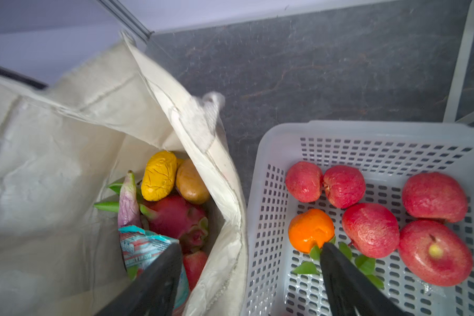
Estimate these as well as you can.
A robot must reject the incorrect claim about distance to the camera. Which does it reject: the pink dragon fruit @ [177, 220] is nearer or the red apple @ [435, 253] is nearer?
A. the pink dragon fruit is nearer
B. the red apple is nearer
A
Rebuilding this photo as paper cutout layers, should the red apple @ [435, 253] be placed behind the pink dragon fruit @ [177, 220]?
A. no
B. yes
A
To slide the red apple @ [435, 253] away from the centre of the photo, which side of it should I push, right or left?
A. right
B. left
B
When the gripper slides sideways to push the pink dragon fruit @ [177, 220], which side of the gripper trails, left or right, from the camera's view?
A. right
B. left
A
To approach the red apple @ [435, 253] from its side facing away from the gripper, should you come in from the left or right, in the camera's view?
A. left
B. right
B
